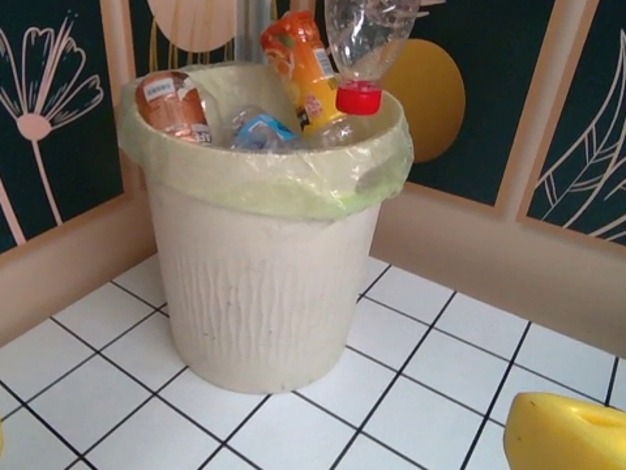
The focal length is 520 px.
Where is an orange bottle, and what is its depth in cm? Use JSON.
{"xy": [303, 69], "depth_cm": 55.1}
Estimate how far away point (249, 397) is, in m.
0.57
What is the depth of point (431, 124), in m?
0.73
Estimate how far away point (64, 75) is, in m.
0.59
